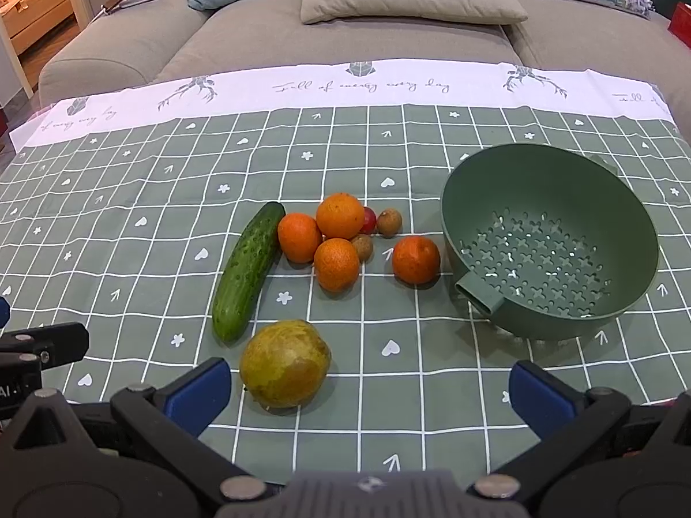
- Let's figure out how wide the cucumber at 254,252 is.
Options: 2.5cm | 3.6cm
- 3.6cm
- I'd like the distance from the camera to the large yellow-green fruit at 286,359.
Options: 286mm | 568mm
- 286mm
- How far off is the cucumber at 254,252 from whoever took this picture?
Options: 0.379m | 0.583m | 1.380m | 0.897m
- 0.379m
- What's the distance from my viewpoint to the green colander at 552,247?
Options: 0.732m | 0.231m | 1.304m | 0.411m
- 0.411m
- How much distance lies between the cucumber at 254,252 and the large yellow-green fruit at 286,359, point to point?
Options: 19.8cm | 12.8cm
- 12.8cm
